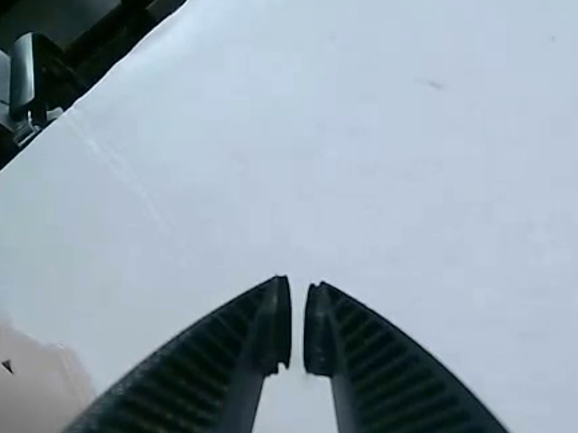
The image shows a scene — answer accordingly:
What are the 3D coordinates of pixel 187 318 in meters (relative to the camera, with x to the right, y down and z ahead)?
(-0.044, 0.045, 0.269)

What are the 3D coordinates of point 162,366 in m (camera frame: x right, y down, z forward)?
(-0.022, 0.026, 0.106)

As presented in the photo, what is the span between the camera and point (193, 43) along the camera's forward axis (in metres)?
0.402

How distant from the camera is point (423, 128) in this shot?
0.267m

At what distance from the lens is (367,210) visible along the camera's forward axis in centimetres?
25.6

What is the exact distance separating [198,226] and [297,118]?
7.5 centimetres

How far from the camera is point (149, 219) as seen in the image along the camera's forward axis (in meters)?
0.320

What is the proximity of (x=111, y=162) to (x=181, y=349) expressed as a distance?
0.275 meters

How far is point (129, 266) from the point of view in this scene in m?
0.307

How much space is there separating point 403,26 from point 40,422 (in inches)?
9.74

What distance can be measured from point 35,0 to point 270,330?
1893mm

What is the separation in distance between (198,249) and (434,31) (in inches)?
6.26

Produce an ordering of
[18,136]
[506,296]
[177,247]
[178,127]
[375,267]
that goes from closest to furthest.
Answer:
1. [506,296]
2. [375,267]
3. [177,247]
4. [178,127]
5. [18,136]

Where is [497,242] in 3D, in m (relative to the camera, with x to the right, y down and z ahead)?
(0.077, 0.010, 0.219)

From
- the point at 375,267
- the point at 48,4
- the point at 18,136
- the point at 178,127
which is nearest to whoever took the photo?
the point at 375,267

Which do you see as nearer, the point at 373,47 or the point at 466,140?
the point at 466,140

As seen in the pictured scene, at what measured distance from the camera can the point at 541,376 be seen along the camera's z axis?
0.611 ft

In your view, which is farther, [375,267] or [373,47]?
[373,47]

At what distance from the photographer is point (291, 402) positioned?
0.223 m

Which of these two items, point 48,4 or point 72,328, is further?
point 48,4

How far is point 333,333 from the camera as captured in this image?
0.118m

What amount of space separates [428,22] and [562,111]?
97 millimetres

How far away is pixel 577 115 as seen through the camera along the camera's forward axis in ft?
0.766
